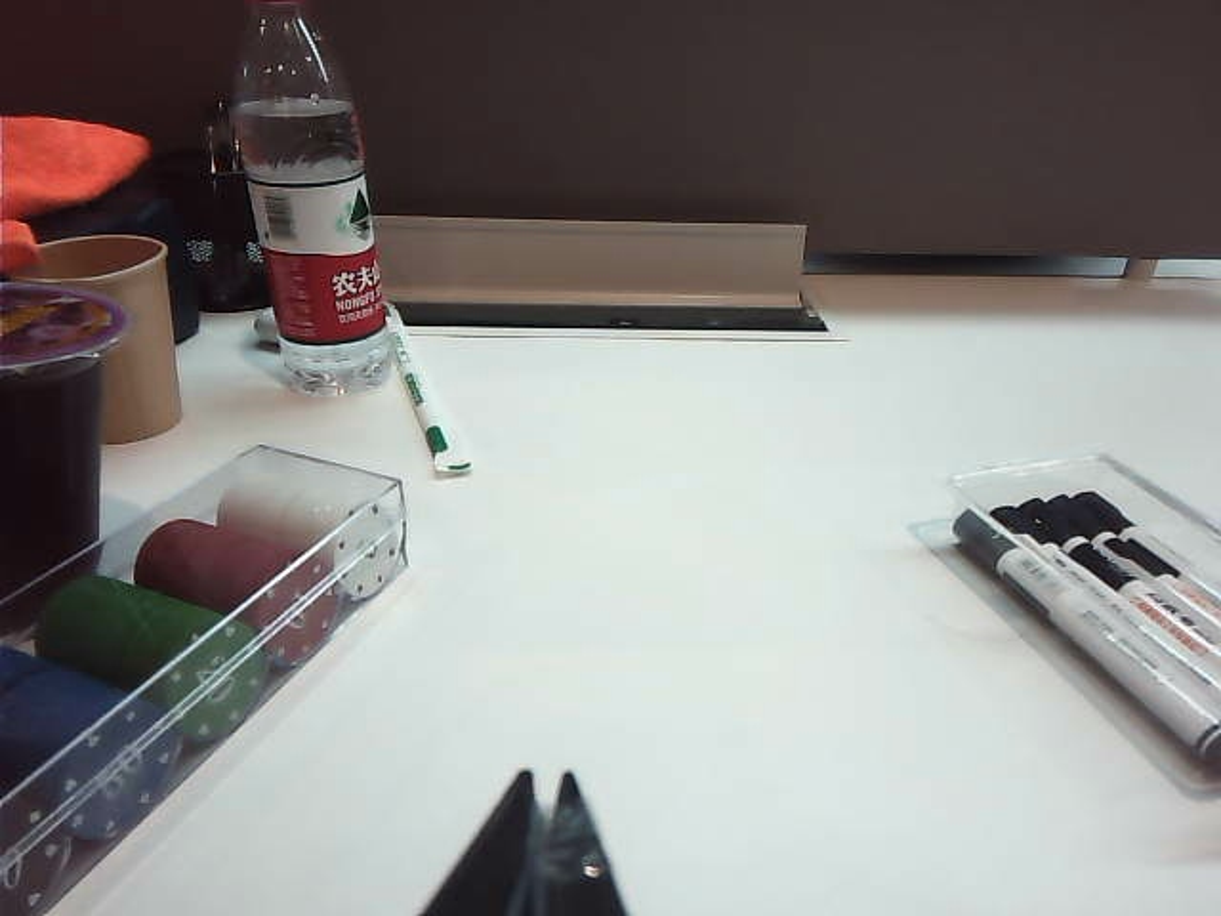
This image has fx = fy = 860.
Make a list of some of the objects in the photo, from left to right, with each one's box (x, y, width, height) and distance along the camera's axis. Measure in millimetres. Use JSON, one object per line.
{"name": "orange cloth", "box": [0, 116, 151, 155], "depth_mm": 591}
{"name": "blue cylindrical roll", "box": [0, 647, 181, 193], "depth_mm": 249}
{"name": "clear plastic box", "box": [0, 447, 406, 469], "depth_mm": 278}
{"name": "dark purple cup", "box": [0, 282, 126, 355], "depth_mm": 313}
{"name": "brown paper cup", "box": [19, 235, 162, 210], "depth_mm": 467}
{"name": "green cylindrical roll", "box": [36, 576, 231, 166], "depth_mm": 283}
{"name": "dark red cylindrical roll", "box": [134, 519, 206, 147], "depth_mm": 318}
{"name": "white cylindrical roll", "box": [217, 468, 187, 131], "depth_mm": 346}
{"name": "plastic water bottle", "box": [231, 0, 158, 395], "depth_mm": 448}
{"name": "white and green pen", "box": [385, 305, 86, 168], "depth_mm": 459}
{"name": "clear plastic box", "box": [950, 454, 271, 321], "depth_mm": 361}

